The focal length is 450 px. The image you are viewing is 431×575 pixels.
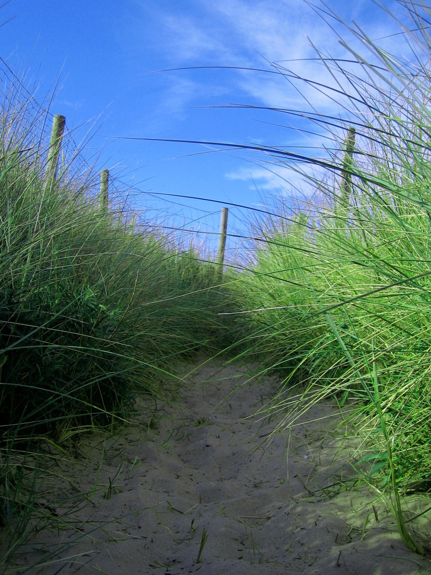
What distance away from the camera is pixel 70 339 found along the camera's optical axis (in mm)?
2055

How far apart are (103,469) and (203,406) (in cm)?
106

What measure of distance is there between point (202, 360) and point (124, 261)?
1312 millimetres

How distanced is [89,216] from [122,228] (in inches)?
42.1

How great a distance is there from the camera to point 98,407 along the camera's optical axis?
7.57ft

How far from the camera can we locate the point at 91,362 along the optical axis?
210 cm

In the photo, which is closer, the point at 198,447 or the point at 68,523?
the point at 68,523

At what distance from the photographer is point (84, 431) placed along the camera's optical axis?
2.15 metres

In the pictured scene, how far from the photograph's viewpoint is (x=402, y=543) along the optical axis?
1.32m

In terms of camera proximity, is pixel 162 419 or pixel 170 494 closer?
pixel 170 494

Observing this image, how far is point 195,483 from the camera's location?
207 cm

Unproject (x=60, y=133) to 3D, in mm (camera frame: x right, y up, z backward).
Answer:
(-1274, 1262, -3684)

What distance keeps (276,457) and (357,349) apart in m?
0.77

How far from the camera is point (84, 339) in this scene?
211 centimetres

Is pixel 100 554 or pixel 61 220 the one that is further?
pixel 61 220

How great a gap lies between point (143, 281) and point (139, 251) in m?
0.40

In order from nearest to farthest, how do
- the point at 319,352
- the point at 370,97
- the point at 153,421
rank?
the point at 370,97 → the point at 319,352 → the point at 153,421

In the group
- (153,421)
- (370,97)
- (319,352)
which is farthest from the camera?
(153,421)

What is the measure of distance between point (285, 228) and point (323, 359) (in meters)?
1.89

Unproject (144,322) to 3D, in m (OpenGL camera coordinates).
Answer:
(-0.43, -0.21, -2.71)

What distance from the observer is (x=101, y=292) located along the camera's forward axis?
249 cm

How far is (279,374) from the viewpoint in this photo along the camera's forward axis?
11.1ft

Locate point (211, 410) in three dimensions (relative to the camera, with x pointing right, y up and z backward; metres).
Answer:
(-0.02, -0.80, -2.93)
